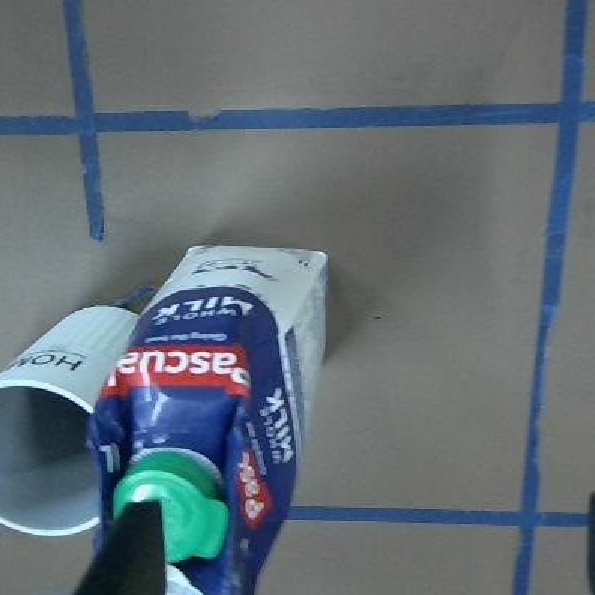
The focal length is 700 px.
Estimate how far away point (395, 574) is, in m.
0.437
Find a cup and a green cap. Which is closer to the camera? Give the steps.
Cup: at (11, 447), depth ≈ 35.6 cm
Green cap: at (169, 477), depth ≈ 19.7 cm
Comparison: 19.7 < 35.6
Closer to the camera: green cap
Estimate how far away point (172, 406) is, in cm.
21.4
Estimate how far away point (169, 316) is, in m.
0.249
